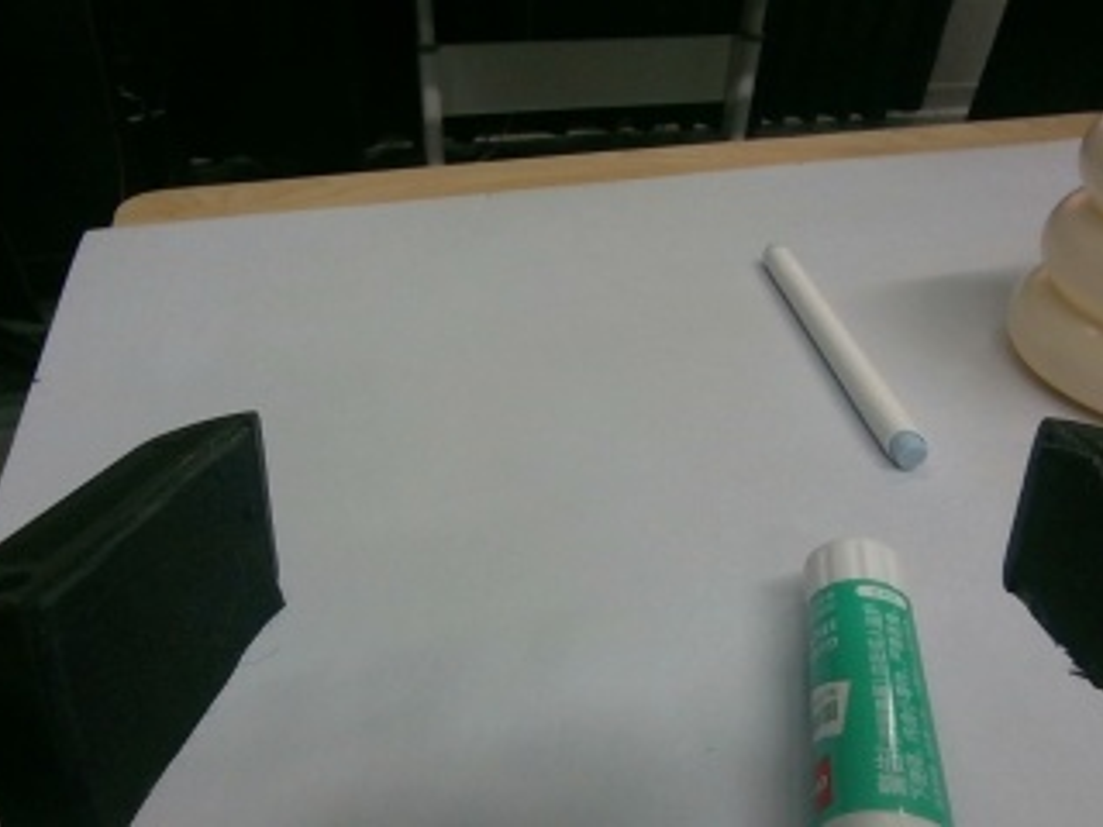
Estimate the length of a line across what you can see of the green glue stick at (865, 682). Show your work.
Actual size ≈ 2.3 cm
Edges: (807, 684), (921, 681)
Size in the image = √((921 − 807)² + (684 − 681)²) = 114 px
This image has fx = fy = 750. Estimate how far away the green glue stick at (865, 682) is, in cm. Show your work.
Depth = focal length × actual size ÷ size in the image = 750 × 2.3 ÷ 114 = 15.1 cm
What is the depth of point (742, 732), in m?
0.174
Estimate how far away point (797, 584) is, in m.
0.208
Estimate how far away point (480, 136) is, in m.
1.981
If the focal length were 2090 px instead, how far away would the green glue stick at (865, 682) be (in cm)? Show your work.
Depth = focal length × actual size ÷ size in the image = 2090 × 2.3 ÷ 114 = 42.2 cm
